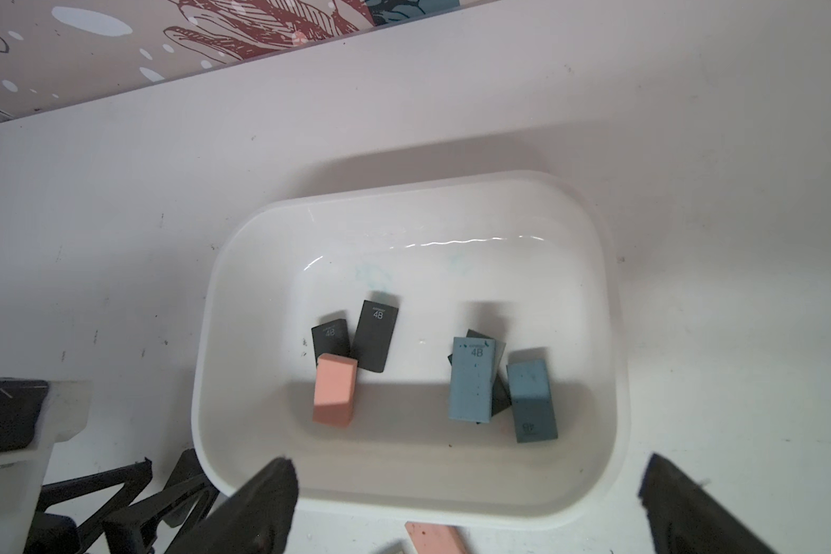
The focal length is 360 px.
The gripper is, relative to the white storage box at <488, 253> in this image, on the left.
In the camera's frame, moving the blue eraser at <526, 374> to where the white storage box at <488, 253> is takes 22 millimetres to the left, 73 millimetres up and 30 millimetres forward.
